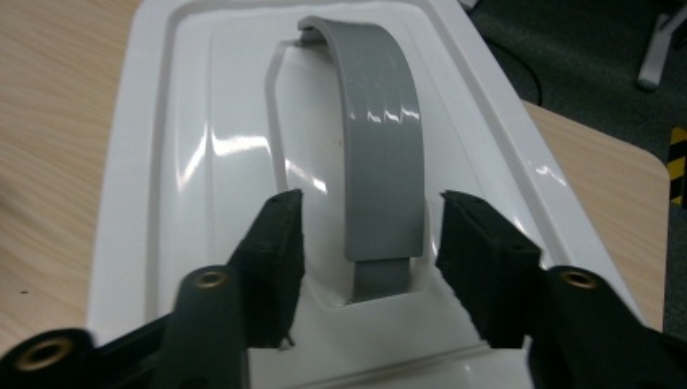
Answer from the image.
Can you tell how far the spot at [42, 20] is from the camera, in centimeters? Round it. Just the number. 36
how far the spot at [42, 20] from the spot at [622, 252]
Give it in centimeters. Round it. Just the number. 58
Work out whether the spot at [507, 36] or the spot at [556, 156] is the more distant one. spot at [507, 36]
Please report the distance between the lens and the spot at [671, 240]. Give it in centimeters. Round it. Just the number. 103
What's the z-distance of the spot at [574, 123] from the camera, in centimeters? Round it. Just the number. 34
